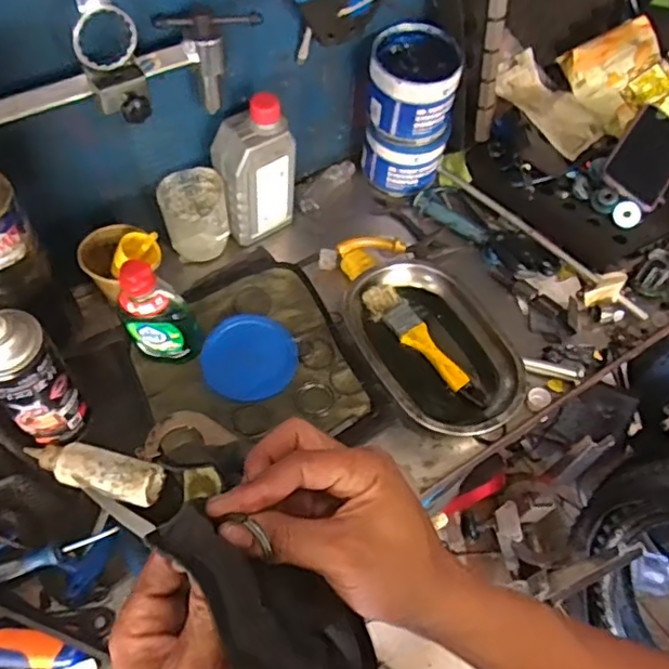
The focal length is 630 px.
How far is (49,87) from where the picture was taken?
0.528m

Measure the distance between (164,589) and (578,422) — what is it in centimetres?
107.9

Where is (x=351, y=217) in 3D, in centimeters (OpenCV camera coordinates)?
(2.2, -15.2, 82.0)

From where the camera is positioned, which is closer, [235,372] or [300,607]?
[300,607]

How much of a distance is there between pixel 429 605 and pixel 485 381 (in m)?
0.384

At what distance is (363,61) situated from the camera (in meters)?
0.726

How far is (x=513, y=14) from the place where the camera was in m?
0.789

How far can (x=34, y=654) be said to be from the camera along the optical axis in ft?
1.659

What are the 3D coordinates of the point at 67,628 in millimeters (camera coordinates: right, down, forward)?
(-213, 235, 506)

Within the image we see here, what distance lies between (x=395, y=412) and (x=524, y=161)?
0.353m

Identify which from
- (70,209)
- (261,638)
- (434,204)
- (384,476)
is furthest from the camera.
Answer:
(434,204)

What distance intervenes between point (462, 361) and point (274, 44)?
0.383 m

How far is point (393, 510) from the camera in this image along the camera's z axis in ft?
1.068

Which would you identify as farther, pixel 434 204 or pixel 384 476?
pixel 434 204

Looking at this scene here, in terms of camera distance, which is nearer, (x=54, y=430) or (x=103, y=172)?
(x=54, y=430)

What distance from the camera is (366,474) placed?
0.334m

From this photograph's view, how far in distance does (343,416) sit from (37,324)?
30.3 centimetres

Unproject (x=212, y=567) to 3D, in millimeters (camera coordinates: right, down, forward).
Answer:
(-56, 106, 289)

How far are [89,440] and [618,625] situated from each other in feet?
3.644

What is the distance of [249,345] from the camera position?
68.1cm

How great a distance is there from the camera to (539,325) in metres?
0.731

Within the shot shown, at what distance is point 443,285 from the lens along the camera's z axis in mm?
719

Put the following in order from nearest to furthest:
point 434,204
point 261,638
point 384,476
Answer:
point 261,638, point 384,476, point 434,204
